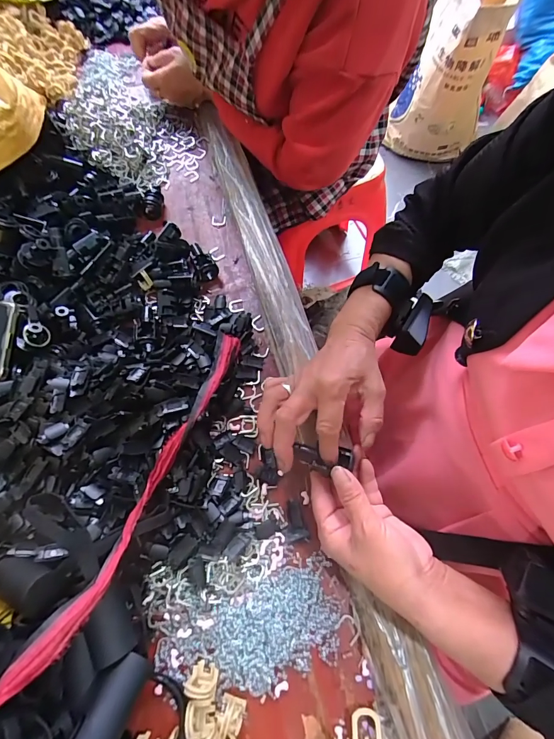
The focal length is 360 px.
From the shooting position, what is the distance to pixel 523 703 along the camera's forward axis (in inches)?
8.92

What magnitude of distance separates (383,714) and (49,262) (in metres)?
0.51

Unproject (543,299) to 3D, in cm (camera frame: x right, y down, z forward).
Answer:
(16.2, -4.3, 21.2)

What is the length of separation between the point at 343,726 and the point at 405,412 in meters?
0.27

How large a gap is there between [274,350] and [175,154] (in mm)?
375

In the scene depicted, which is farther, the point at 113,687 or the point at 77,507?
the point at 77,507

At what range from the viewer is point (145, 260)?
0.45 metres

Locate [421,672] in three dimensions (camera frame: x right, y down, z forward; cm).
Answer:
(11.3, 23.4, 28.6)

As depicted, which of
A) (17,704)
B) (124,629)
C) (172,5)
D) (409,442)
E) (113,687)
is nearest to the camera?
(17,704)

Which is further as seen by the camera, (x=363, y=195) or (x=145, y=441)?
(x=363, y=195)

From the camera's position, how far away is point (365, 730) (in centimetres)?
28.6

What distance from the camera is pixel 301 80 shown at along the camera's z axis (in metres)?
0.37

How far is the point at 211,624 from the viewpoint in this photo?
1.024ft

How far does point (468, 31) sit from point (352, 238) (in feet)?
2.04

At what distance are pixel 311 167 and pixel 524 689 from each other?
52.8 cm

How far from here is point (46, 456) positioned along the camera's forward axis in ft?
1.08

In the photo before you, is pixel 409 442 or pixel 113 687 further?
pixel 409 442

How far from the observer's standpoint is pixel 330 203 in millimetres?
631

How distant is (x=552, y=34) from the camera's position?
3.934 feet

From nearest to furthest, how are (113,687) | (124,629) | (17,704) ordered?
(17,704)
(113,687)
(124,629)

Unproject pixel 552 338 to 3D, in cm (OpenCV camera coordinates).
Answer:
(15.7, -1.8, 19.9)

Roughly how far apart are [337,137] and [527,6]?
1462 mm

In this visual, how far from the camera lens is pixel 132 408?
35.9cm
